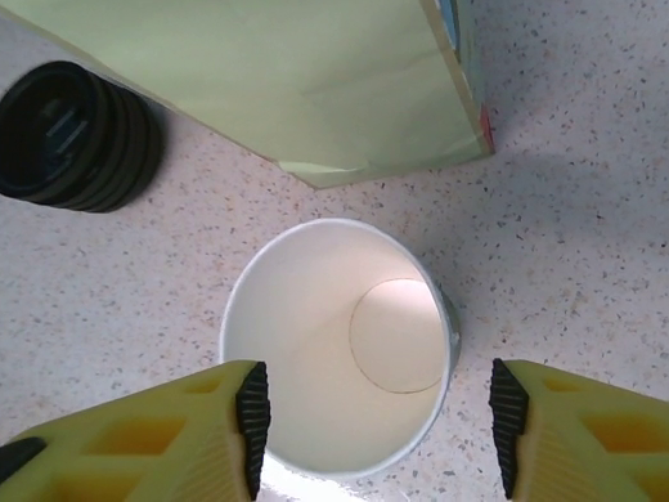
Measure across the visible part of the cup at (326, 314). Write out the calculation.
Actual span ≈ 8.7 cm
Edges: (284, 232), (399, 458)
Span in the image = √((399 - 284)² + (458 - 232)²) = 254 px
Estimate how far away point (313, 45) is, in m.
0.155
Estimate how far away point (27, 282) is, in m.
0.372
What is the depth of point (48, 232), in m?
0.377
